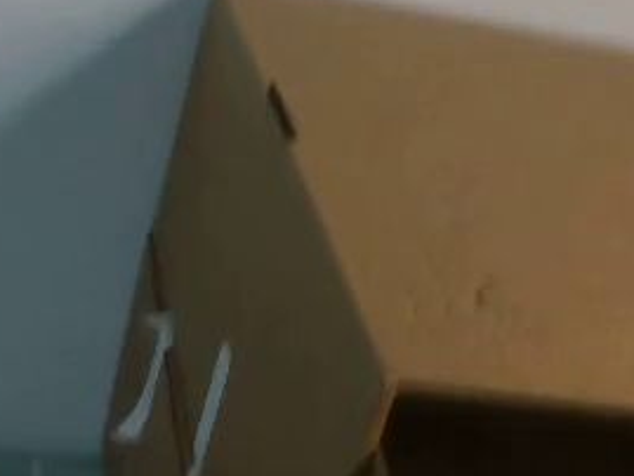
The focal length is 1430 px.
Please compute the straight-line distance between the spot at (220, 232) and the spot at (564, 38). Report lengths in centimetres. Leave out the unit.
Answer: 23.5
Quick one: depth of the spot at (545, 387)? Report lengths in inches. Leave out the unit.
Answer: 14.8
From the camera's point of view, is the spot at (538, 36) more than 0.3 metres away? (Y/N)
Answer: Y.
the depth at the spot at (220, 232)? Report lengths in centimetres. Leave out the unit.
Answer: 56.4
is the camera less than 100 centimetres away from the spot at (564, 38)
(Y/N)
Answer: Y.
